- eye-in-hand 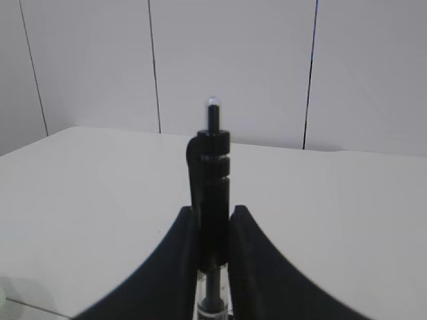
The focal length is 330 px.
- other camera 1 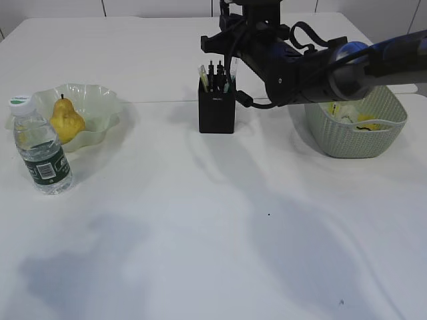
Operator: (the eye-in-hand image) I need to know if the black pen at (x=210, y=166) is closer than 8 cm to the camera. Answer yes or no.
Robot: no
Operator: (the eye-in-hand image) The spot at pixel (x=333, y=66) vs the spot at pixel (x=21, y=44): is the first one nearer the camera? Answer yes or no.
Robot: yes
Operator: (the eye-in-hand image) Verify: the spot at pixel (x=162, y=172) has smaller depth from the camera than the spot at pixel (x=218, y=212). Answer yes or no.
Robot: no
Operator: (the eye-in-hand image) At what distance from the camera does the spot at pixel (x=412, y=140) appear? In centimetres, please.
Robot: 74.1 cm from the camera.
